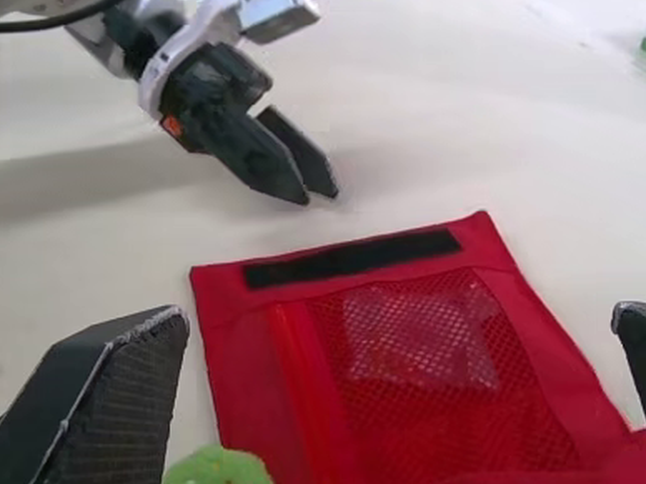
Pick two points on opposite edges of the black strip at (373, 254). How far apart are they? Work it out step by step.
Actual span ≈ 12.5 cm
Opposite edges: (246, 278), (455, 239)
Span in the image = √((455 − 246)² + (278 − 239)²) = 213 px
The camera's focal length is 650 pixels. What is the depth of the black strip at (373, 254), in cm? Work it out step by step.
Distance = focal length × actual span / span in the image = 650 × 12.5 / 213 = 38.1 cm
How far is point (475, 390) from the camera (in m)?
0.30
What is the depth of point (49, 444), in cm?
6.1
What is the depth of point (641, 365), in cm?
9.7
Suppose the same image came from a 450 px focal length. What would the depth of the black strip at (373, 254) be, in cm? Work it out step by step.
Distance = focal length × actual span / span in the image = 450 × 12.5 / 213 = 26.4 cm
